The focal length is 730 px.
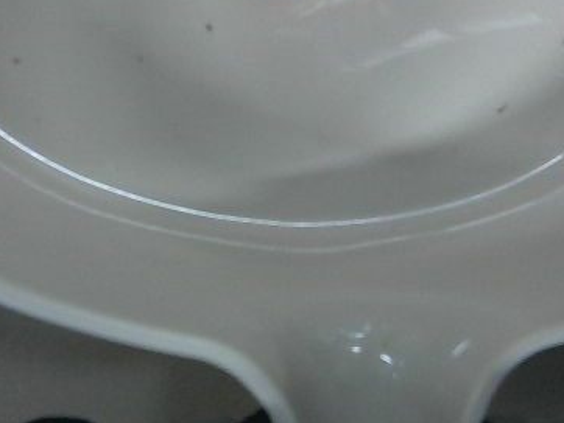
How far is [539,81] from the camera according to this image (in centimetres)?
18.3

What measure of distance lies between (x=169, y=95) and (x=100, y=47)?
1.9cm

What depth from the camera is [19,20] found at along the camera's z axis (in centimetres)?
16.9

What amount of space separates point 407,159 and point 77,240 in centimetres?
8.1

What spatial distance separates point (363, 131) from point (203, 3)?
0.049 meters

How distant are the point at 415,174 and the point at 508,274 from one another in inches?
1.52

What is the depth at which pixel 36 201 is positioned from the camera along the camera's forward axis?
166mm

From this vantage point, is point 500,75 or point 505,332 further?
point 500,75

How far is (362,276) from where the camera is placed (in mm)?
162

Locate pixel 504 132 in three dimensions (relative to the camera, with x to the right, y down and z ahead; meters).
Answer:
(0.056, -0.020, 0.183)

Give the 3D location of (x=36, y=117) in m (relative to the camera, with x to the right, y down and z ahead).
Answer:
(-0.057, -0.022, 0.173)

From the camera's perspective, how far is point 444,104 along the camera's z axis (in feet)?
0.596

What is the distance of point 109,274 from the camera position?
0.488 feet

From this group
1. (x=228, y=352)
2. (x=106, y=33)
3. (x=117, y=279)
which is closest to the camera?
(x=228, y=352)

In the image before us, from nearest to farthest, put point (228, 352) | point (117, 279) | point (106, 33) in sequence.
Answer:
point (228, 352), point (117, 279), point (106, 33)

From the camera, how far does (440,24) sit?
0.179 m

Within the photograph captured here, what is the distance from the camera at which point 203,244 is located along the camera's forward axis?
0.569ft

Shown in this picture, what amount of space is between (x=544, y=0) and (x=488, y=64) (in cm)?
2.1

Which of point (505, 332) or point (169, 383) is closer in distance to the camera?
point (505, 332)

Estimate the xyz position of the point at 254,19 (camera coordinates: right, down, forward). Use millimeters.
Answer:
(-6, -46, 173)

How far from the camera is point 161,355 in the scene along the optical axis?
0.572ft

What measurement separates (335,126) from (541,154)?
53 millimetres

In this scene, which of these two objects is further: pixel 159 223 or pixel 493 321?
pixel 159 223
